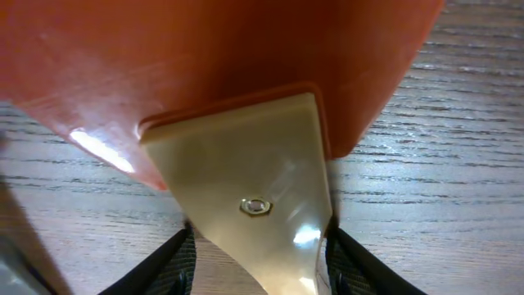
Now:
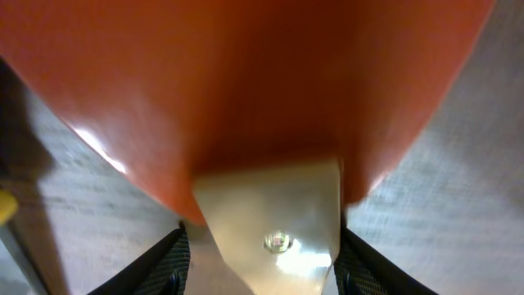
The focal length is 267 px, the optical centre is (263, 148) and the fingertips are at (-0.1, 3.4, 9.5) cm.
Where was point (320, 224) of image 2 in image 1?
[303, 180]
